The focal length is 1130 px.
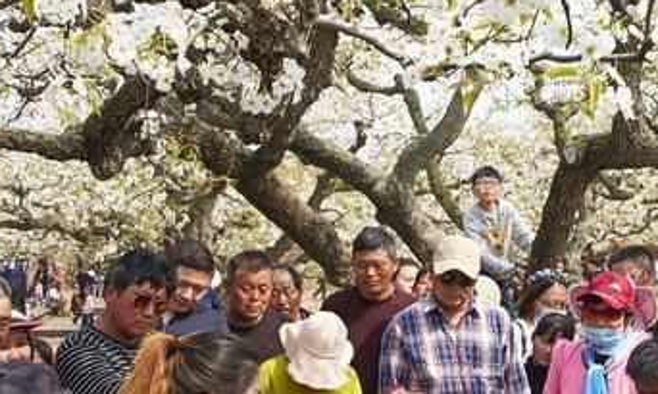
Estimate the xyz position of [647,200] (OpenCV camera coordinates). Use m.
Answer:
(5.03, 0.06, 17.62)

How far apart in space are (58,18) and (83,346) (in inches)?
101

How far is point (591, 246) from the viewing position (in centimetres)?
2255

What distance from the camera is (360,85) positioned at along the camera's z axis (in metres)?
10.8

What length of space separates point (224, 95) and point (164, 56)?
4.53 ft

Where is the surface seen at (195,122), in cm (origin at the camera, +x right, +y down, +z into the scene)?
(-102, -58, 868)

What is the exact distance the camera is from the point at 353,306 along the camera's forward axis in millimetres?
5445

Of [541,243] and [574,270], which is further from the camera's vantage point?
[574,270]

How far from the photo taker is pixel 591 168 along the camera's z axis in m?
9.89

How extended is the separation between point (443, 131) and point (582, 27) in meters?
5.28

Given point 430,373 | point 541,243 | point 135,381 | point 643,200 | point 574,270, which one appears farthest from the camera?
point 643,200

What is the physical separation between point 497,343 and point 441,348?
252 mm

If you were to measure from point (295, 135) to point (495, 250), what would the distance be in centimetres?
233

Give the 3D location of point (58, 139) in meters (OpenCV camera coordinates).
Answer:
(-1.99, -0.43, 8.35)

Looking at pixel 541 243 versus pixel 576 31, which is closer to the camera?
pixel 576 31

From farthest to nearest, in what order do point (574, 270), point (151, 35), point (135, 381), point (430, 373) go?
1. point (574, 270)
2. point (151, 35)
3. point (430, 373)
4. point (135, 381)

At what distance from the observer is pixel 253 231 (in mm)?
23197

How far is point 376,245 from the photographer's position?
5324mm

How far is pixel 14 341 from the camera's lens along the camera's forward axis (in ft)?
15.1

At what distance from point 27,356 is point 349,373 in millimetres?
1291

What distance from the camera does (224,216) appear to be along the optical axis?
877 inches

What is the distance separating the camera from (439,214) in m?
21.8

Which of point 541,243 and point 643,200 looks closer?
point 541,243
